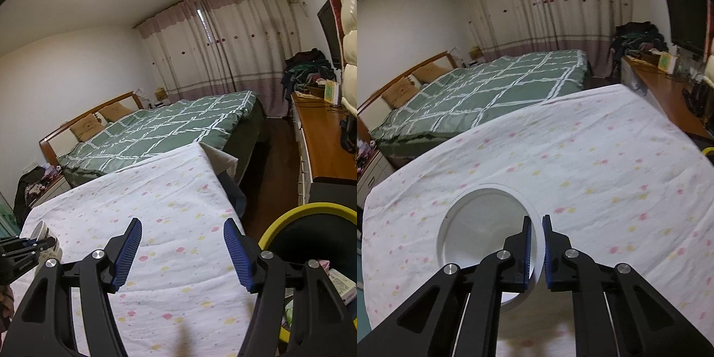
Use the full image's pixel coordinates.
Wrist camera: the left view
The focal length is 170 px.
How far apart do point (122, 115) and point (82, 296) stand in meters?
2.788

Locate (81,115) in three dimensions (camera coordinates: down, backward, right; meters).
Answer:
(-0.972, -2.152, -1.490)

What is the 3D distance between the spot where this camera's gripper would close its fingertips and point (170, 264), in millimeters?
87

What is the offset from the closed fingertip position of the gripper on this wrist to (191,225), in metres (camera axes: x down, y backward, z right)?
(0.027, -0.096, 0.014)

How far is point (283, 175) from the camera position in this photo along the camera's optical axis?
1312 millimetres

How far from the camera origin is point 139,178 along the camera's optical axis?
0.365m

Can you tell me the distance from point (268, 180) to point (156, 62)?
311.8 centimetres

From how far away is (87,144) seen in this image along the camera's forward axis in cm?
189.4

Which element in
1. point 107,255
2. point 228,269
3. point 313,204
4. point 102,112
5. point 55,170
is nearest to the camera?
point 107,255

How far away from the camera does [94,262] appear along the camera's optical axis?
2.72 inches

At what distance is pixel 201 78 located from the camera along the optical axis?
268.1 centimetres

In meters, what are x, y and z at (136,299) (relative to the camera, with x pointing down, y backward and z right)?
(0.138, -0.152, -0.049)

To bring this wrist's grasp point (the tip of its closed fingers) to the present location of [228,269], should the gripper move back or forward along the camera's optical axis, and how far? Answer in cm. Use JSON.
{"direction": "forward", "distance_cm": 2.6}

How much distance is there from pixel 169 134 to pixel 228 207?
3.507ft

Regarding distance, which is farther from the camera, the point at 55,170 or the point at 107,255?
the point at 55,170

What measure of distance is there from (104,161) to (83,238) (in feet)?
3.523

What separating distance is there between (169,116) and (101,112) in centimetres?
132.4

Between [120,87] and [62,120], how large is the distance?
4.150 ft

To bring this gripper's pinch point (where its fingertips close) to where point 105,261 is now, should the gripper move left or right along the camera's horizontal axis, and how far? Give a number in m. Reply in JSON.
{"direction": "left", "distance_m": 0.041}

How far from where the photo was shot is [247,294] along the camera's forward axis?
0.408 feet

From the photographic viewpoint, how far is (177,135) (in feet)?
3.561

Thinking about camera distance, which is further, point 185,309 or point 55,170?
point 55,170

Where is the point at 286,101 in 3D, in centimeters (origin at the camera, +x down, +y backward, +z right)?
(-123.9, -207.5, 171.3)

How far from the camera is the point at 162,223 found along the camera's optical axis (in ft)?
0.808

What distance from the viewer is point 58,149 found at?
6.219ft

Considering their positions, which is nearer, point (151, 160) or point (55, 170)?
point (151, 160)

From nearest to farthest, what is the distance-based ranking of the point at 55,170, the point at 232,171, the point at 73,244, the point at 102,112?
1. the point at 73,244
2. the point at 232,171
3. the point at 55,170
4. the point at 102,112
